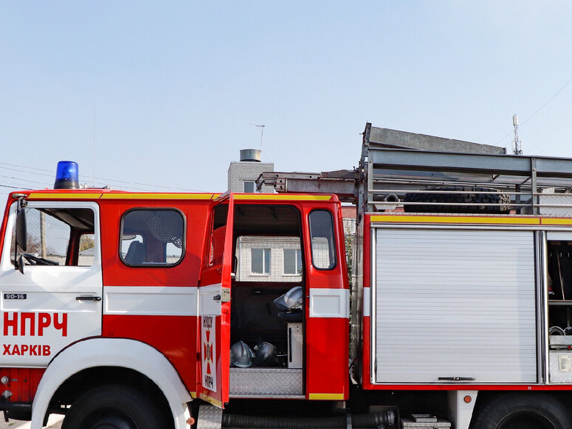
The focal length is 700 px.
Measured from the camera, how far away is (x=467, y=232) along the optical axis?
6.23m

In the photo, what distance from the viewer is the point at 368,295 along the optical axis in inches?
242

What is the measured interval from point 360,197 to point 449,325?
1.56 meters

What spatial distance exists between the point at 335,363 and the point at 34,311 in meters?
2.70

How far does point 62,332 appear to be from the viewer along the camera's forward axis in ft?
20.7

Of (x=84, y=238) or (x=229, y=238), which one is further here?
(x=84, y=238)

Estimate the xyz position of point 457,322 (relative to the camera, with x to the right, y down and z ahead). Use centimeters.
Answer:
(152, 95, 611)

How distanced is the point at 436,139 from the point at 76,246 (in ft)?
12.0

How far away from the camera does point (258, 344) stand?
682 centimetres

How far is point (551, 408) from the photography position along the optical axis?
19.8 ft

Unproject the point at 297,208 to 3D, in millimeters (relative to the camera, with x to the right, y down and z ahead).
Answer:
(108, -53, 6533)

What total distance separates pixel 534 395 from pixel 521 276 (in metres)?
1.07

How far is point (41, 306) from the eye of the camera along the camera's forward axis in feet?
20.9

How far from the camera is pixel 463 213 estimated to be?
20.9 feet

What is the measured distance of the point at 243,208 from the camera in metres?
6.67

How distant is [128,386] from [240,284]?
162 cm

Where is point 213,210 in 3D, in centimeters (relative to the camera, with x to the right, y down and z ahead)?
(-67, -4, 659)

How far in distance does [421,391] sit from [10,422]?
6.55m

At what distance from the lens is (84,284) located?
6.44 metres
